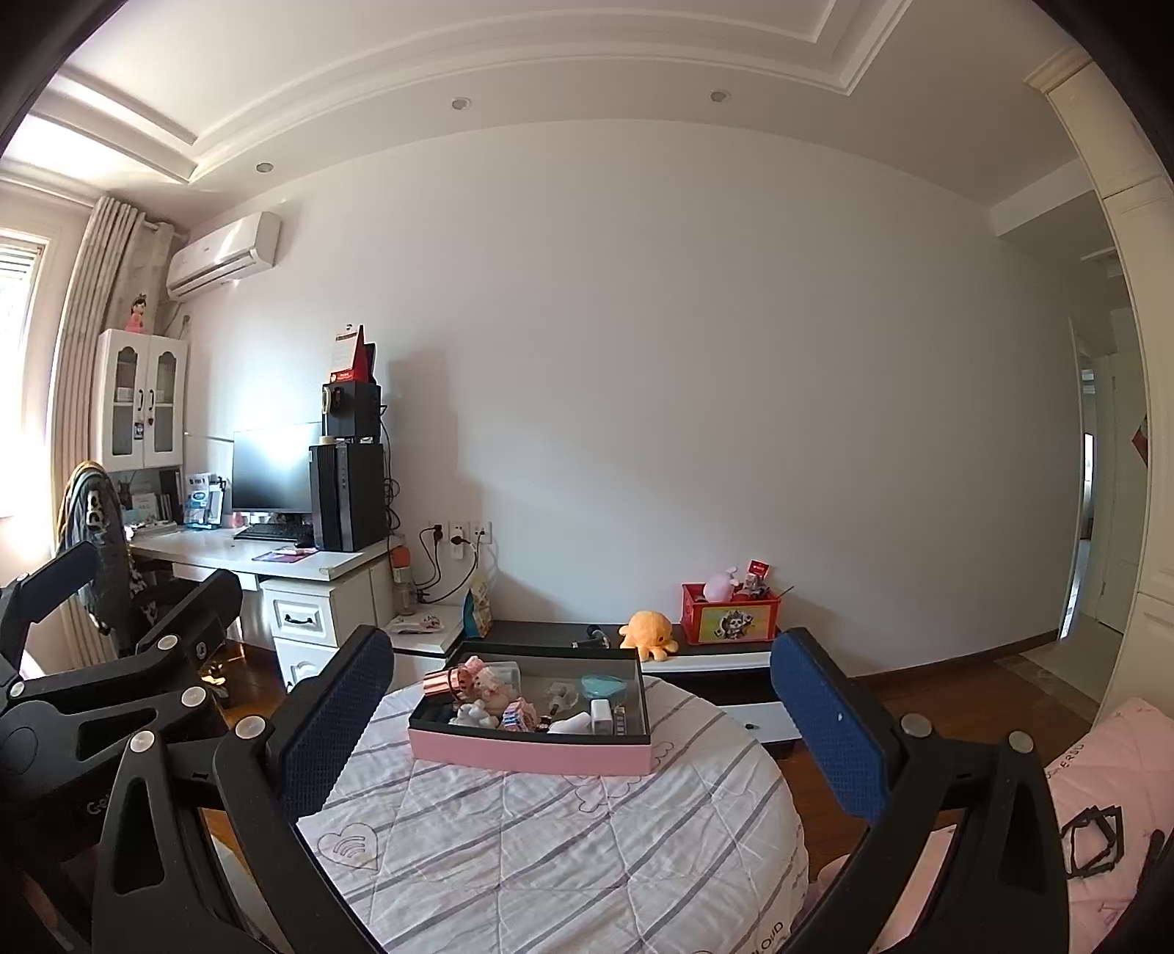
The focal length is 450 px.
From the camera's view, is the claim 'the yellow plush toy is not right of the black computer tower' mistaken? yes
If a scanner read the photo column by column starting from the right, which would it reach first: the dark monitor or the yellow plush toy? the yellow plush toy
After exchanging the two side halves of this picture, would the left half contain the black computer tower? no
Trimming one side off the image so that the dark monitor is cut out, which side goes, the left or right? left
